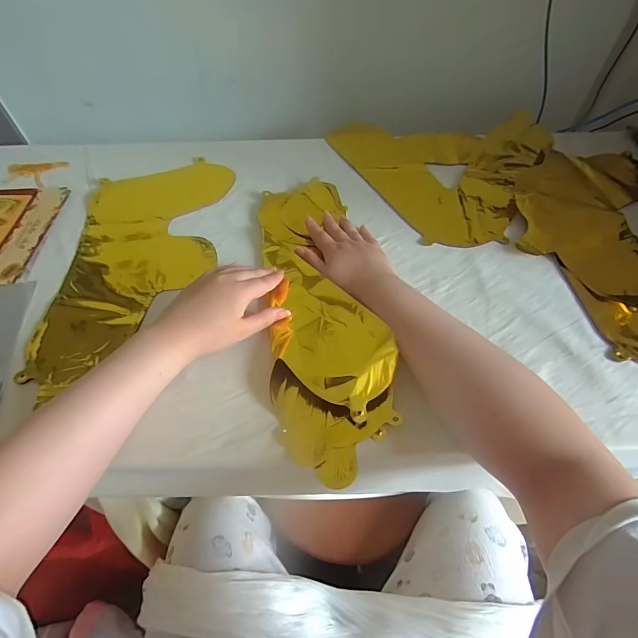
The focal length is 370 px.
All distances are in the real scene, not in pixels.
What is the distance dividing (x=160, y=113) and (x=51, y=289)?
536 millimetres

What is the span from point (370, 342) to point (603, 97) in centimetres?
73.7

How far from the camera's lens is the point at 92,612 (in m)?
0.562

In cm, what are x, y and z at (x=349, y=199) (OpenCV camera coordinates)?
(4.9, -19.1, 58.9)

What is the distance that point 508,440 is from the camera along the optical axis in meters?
0.303

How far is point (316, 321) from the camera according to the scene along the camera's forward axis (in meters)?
0.421

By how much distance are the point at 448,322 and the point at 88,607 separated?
0.686 meters

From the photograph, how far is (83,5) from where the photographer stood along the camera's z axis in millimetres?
694

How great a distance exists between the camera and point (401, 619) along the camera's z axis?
0.444 m

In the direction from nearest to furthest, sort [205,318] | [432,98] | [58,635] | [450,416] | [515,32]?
[450,416] → [205,318] → [58,635] → [515,32] → [432,98]

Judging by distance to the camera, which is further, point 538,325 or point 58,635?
point 58,635

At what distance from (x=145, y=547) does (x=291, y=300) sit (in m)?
0.417

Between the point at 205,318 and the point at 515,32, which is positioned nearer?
the point at 205,318

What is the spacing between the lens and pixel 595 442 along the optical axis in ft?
0.956

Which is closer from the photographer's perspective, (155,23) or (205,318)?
(205,318)

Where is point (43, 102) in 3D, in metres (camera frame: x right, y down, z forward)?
(-0.604, -0.475, 0.810)

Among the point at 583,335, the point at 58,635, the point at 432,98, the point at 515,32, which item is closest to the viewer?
the point at 583,335

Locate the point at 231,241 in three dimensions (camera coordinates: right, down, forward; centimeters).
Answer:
(-12.4, -11.0, 52.3)

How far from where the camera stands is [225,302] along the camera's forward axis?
1.287 feet

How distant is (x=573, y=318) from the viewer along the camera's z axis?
0.440 metres

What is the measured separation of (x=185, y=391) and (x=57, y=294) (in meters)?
0.240

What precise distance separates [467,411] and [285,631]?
36.2 centimetres

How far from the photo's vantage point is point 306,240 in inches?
20.84
